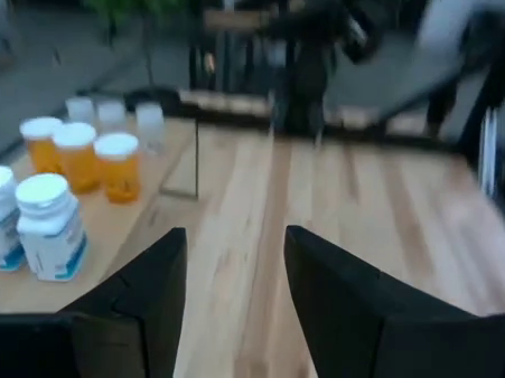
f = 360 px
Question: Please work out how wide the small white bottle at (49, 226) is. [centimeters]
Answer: approximately 4.6cm

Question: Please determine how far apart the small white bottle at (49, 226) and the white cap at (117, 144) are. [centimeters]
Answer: approximately 12.6cm

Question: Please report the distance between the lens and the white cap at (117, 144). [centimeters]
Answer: approximately 37.4cm

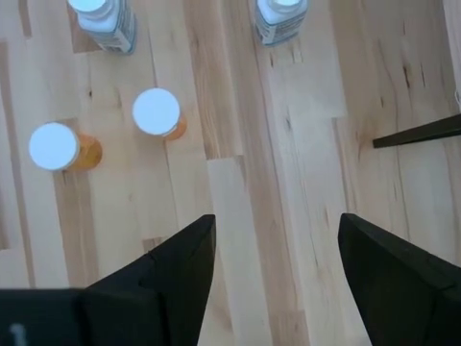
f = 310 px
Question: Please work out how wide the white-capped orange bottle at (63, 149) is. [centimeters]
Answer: approximately 4.1cm

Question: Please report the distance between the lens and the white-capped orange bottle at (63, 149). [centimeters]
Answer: approximately 29.3cm

